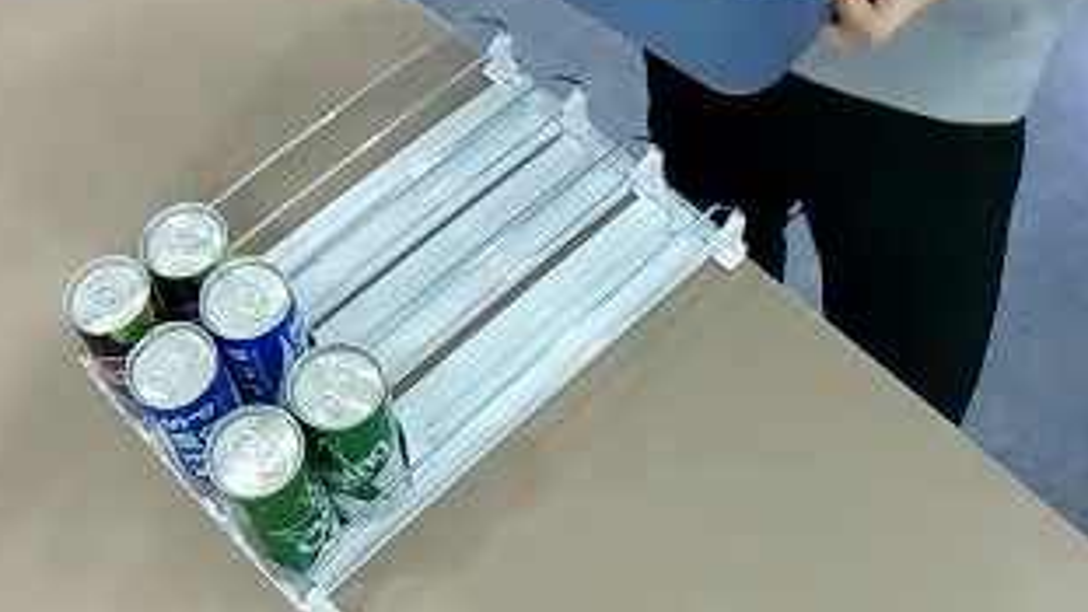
Operator: Suppose the green beverage can at x=253, y=456 moved straight down the image without any sideways drift. Would it end up in the left half of the frame?
Robot: yes
Operator: If the robot shifts sideways to the camera's right, does it go toward or away from the green beverage can at x=253, y=456?
Robot: away from
